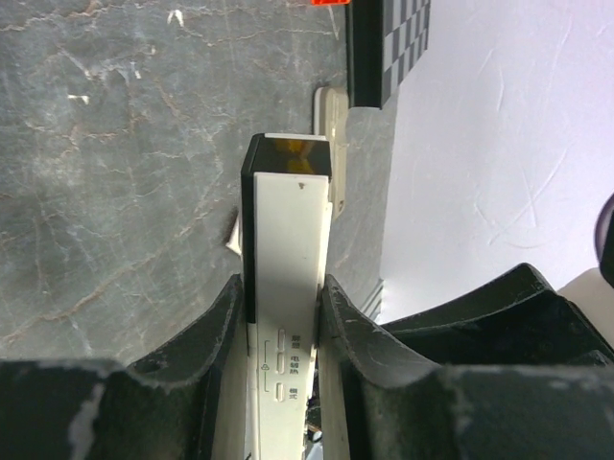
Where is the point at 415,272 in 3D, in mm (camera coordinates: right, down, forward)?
(211, 83, 818)

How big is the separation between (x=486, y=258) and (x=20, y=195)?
757mm

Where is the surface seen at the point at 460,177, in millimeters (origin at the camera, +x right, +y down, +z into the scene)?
(274, -94, 753)

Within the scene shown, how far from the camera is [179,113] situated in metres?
0.213

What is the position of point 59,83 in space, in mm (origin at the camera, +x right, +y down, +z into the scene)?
(-92, -54, 149)

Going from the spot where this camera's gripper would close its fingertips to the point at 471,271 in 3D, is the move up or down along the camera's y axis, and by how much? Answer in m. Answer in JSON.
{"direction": "down", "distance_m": 0.058}

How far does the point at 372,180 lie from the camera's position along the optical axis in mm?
634

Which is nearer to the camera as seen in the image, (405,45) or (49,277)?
(49,277)

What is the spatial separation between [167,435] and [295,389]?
10.3 cm

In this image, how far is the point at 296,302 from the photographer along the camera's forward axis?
4.87 inches

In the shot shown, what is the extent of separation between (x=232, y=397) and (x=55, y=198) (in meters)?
0.117

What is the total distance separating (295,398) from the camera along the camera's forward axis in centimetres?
15.0

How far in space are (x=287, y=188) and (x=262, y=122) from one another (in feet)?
0.670

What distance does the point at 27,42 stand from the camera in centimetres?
13.6

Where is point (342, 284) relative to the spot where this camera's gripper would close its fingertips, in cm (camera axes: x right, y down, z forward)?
(5.5, 5.4, 41.5)

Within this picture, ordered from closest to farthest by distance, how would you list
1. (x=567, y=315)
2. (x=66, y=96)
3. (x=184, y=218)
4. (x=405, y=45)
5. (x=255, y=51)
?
(x=66, y=96) → (x=567, y=315) → (x=184, y=218) → (x=255, y=51) → (x=405, y=45)

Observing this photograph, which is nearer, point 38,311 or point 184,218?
point 38,311

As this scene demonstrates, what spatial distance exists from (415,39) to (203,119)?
465 mm

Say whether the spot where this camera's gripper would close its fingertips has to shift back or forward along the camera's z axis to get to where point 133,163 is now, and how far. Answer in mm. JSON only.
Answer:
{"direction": "forward", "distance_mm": 39}

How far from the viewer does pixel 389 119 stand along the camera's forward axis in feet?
2.220

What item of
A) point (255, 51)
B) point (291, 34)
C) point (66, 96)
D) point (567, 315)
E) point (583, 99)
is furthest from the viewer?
point (583, 99)

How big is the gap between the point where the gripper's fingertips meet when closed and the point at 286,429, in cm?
6.0

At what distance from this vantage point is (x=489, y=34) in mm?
694

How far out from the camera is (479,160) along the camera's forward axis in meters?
0.737

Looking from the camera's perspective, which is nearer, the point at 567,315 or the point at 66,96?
the point at 66,96

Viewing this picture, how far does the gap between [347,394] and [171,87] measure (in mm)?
185

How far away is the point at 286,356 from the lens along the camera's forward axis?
0.451 ft
